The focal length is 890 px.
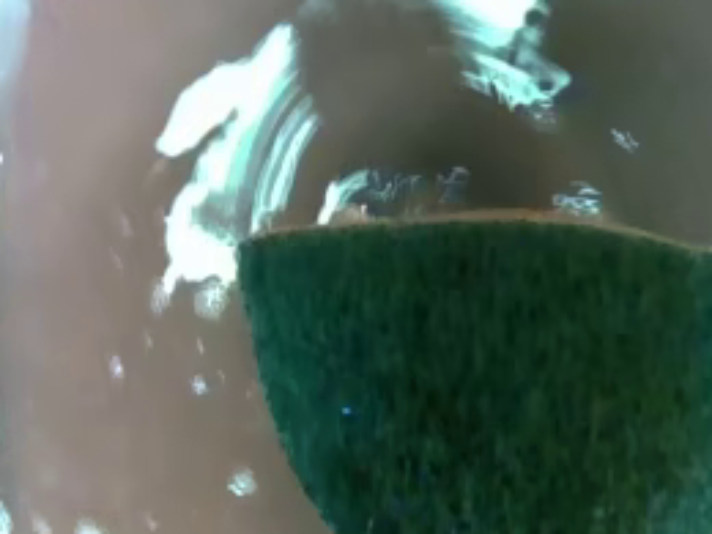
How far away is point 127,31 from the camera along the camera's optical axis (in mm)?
160

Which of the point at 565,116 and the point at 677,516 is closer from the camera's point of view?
the point at 677,516

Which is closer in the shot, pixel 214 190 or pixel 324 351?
pixel 324 351

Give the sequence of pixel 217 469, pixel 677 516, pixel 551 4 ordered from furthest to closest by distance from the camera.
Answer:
pixel 217 469 → pixel 551 4 → pixel 677 516

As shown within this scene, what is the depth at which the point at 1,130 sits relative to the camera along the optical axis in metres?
0.165

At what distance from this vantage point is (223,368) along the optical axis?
0.562ft

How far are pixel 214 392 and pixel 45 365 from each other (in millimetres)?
31

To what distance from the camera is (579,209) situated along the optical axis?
159mm

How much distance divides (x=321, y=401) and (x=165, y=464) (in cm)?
10.4

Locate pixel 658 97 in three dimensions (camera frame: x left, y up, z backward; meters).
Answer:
(-0.054, 0.030, -0.154)

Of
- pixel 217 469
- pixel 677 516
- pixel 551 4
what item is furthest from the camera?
pixel 217 469

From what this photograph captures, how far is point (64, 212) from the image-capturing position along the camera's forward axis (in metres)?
0.168

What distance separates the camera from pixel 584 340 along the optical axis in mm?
72

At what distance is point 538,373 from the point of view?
7.2 cm

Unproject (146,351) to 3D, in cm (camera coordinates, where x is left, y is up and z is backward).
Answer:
(3.8, -1.6, -17.2)

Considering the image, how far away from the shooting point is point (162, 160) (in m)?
0.164

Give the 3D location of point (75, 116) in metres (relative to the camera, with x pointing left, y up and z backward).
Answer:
(0.047, 0.025, -0.164)

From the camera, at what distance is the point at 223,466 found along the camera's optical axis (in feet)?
0.576

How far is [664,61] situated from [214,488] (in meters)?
0.116

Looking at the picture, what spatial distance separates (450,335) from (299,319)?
0.015 metres

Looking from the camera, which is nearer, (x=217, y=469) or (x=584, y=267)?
(x=584, y=267)

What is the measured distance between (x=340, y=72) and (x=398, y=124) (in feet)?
0.043
